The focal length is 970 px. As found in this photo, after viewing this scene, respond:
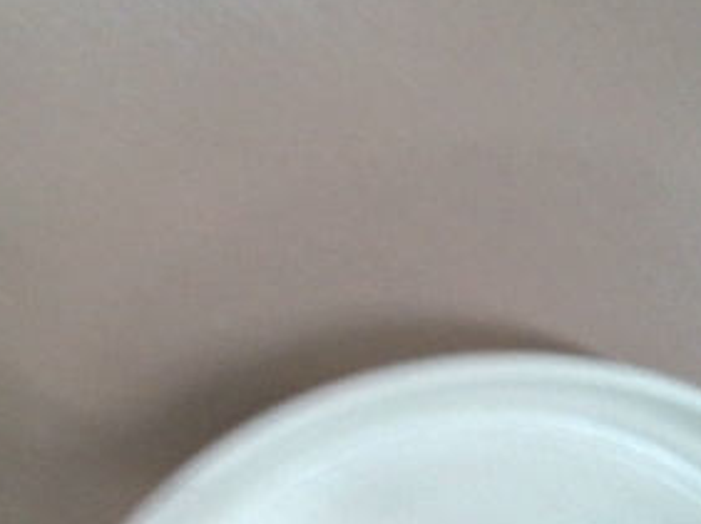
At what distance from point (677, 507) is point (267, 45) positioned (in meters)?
0.131

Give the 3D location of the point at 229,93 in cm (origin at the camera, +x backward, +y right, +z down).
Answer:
(-20.3, -2.5, -3.4)

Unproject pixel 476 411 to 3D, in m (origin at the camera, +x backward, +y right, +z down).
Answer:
(-0.200, 0.026, 0.031)

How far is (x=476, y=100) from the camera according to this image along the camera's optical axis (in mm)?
205

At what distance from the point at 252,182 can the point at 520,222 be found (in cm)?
5.7

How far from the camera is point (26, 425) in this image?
0.210m

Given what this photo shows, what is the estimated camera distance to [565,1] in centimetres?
20.3

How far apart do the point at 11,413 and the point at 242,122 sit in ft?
0.269

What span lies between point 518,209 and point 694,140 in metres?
0.039

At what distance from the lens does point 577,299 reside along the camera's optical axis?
21.0 centimetres

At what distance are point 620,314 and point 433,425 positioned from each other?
0.047 metres

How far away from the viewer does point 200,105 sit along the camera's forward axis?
203 mm

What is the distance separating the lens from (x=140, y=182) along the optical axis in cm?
20.5

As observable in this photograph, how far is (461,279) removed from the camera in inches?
8.22

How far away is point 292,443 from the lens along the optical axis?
19.3 cm

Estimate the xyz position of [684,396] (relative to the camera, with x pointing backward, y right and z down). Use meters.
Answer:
(-0.191, 0.066, 0.027)

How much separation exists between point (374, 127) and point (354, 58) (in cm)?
1.4

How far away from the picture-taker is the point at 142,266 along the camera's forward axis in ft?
0.678
